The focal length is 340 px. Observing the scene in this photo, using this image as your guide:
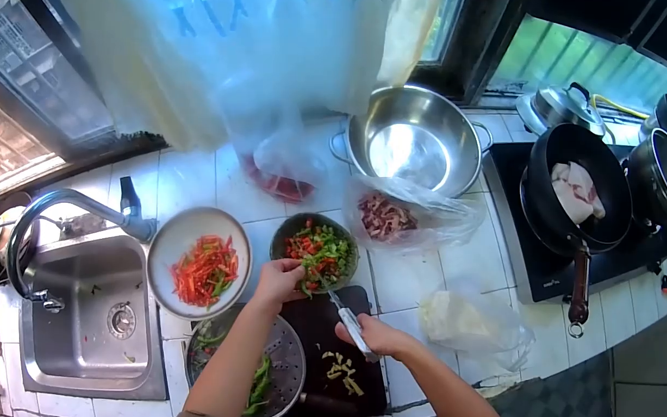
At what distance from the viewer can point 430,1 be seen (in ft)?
1.566

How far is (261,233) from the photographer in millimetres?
683

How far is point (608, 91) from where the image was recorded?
0.829 m

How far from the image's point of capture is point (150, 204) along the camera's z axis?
2.363ft

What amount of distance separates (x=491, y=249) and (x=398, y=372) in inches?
13.05

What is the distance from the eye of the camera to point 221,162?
29.41 inches

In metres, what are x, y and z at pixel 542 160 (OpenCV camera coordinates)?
(0.406, -0.106, 0.556)

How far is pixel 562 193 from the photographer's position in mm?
592

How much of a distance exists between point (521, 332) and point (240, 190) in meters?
0.609

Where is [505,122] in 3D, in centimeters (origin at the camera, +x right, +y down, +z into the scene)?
(47.6, -25.0, 82.7)

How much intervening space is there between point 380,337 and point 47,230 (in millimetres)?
909

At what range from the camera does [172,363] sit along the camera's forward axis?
0.583m

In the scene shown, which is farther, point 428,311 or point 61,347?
point 61,347

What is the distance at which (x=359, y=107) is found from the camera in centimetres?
67.8

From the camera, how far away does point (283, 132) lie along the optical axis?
0.618 m

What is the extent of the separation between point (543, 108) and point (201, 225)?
0.897 metres

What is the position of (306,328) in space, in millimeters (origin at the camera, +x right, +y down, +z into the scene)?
(-48, 222, 592)

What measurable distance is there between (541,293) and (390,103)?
495 millimetres

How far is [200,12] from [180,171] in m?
0.432
